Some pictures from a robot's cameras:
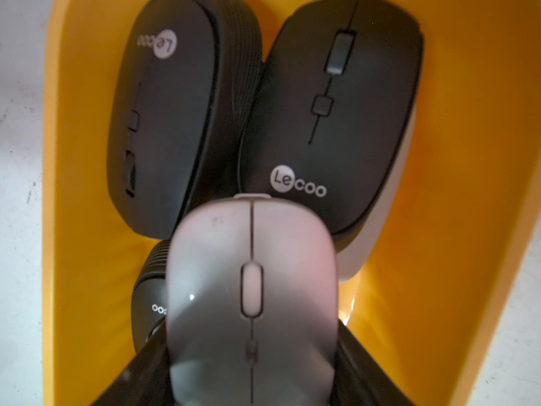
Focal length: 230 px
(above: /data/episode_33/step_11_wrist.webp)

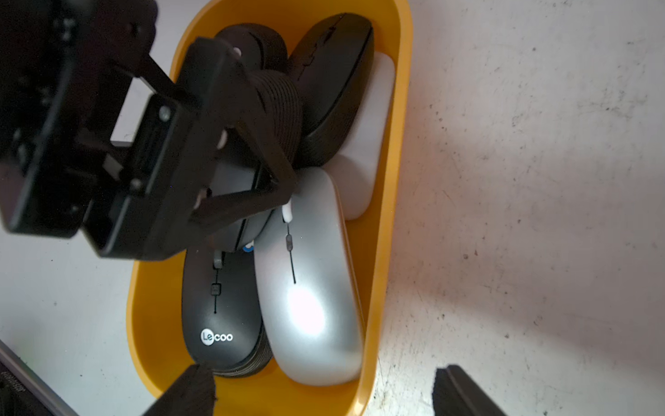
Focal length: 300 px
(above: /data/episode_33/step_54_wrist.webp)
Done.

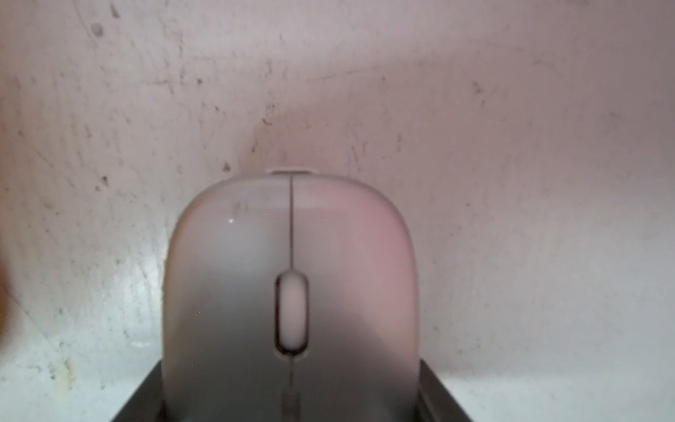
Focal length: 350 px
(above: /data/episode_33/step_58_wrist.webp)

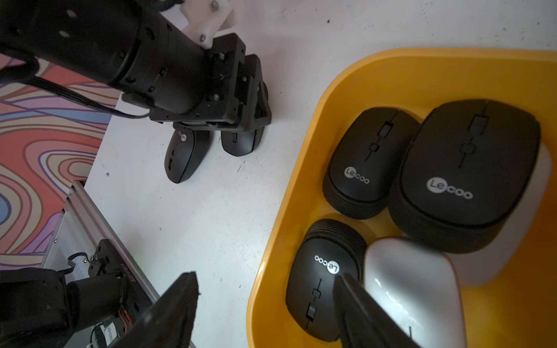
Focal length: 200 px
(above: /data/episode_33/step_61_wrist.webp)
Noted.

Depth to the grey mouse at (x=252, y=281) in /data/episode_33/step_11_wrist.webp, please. 82mm
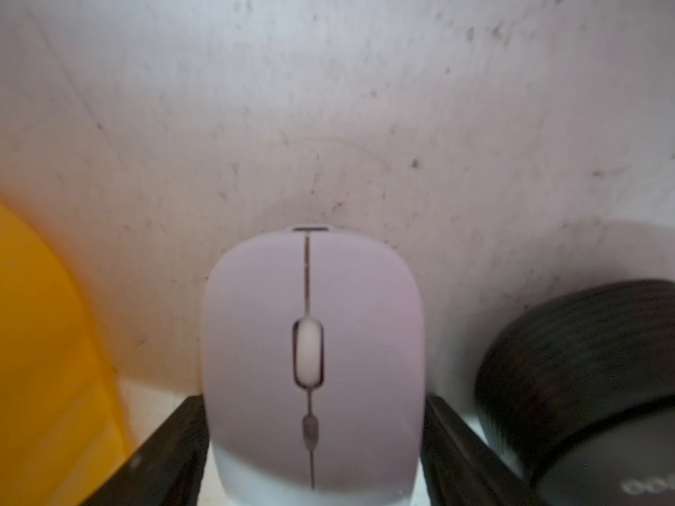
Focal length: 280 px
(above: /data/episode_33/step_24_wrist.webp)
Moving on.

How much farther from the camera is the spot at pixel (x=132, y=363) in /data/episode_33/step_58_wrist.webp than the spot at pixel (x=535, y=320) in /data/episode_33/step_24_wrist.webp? 32mm
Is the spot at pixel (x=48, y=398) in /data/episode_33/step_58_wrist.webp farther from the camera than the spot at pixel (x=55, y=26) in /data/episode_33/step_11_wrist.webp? Yep
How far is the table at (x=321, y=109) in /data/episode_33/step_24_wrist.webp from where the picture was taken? 68mm
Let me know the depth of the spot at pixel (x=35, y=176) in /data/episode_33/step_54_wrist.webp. 80mm
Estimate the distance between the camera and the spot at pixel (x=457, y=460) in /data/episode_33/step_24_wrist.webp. 75mm
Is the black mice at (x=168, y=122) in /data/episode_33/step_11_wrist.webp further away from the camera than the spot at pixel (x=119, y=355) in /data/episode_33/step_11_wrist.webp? Nope
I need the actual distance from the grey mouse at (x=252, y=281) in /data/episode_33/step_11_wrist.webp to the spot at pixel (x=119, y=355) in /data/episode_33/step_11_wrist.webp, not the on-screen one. 120mm
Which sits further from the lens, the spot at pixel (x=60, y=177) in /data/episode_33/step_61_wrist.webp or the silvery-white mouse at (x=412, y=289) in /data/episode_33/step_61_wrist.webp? The spot at pixel (x=60, y=177) in /data/episode_33/step_61_wrist.webp
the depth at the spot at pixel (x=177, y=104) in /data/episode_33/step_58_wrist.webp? 84mm
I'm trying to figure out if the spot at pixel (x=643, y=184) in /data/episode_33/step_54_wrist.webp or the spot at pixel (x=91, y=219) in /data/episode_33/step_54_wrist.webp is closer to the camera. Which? The spot at pixel (x=91, y=219) in /data/episode_33/step_54_wrist.webp
